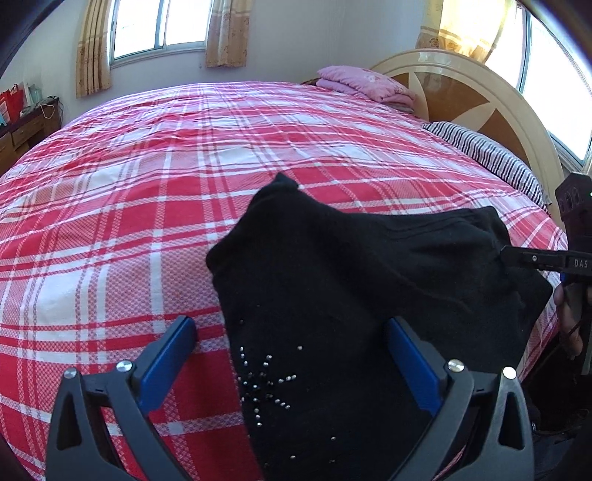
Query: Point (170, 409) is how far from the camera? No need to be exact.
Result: 3 inches
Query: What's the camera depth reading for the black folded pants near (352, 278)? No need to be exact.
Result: 4 inches
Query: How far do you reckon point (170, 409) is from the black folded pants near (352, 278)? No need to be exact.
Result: 4 inches
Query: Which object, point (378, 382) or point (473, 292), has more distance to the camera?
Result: point (473, 292)
